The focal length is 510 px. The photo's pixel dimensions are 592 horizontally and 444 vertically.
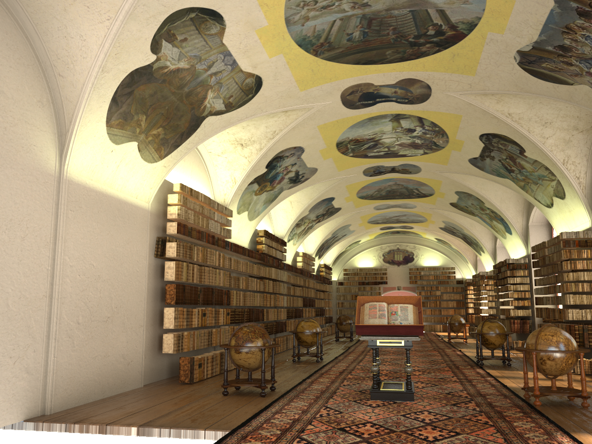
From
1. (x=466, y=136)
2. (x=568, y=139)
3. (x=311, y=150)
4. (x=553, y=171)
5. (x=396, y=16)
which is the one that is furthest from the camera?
(x=311, y=150)

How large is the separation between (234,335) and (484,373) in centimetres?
717

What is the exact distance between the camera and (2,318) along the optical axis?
7682 millimetres

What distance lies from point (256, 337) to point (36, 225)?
15.1 feet

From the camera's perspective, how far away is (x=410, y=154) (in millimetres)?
19296

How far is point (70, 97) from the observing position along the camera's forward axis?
888 cm

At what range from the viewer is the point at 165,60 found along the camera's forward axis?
9578 mm

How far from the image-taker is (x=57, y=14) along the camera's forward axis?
8145mm

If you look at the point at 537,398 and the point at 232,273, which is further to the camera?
the point at 232,273

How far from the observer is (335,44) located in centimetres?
1119

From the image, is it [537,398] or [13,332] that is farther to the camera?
[537,398]

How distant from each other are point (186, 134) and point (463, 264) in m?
31.6

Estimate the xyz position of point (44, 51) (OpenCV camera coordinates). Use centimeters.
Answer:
(-420, -302, 858)

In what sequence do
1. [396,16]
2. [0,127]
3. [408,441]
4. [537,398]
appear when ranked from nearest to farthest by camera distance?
1. [408,441]
2. [0,127]
3. [537,398]
4. [396,16]

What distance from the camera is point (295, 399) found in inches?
384

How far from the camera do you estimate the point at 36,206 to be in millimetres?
8476

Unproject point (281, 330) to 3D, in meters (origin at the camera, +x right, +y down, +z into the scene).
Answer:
(-0.62, 4.29, 22.38)

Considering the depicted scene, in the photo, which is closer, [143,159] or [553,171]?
[143,159]

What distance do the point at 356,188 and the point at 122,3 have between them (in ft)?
56.0

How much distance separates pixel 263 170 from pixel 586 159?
373 inches

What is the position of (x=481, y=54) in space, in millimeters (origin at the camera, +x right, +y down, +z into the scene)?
(4044, -3865, 11153)

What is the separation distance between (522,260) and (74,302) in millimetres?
18420

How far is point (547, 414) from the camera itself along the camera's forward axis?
8.44 meters
